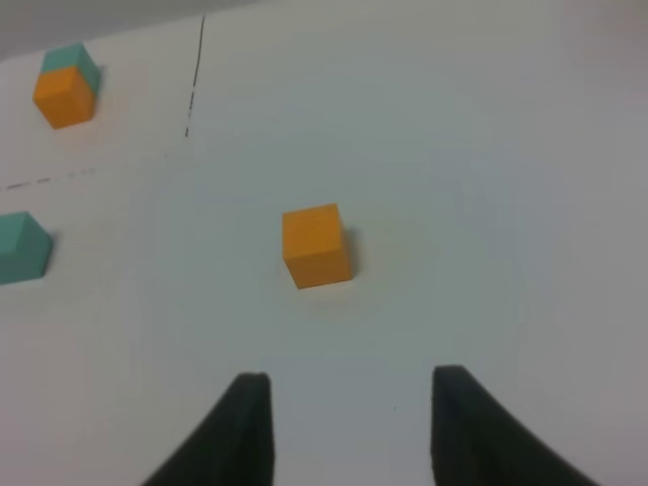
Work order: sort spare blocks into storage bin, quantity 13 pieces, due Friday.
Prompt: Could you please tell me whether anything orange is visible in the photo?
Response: Yes, there is.

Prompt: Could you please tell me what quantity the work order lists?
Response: The work order lists a quantity of 13 pieces.

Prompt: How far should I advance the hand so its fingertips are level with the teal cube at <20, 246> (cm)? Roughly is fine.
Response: 35

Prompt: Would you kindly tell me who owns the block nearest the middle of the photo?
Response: I'm sorry, but I can't tell who owns it from the photo.

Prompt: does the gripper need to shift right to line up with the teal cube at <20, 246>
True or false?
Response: False.

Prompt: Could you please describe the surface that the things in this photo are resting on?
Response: They are resting on a plain, pale surface with a few thin dark marks on it.

